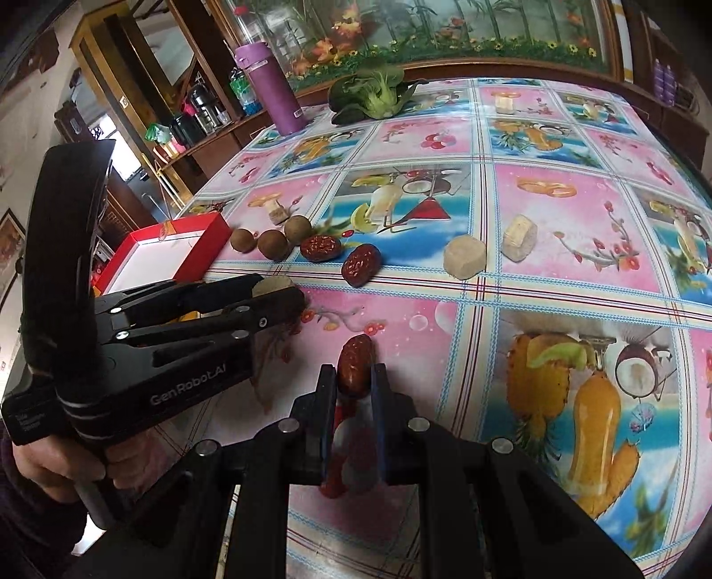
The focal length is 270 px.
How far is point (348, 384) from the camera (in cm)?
12.1
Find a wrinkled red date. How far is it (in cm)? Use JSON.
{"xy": [364, 262], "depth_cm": 16.1}
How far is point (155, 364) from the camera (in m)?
0.075
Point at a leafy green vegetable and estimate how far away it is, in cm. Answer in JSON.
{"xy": [374, 93], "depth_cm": 31.4}
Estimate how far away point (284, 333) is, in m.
0.167
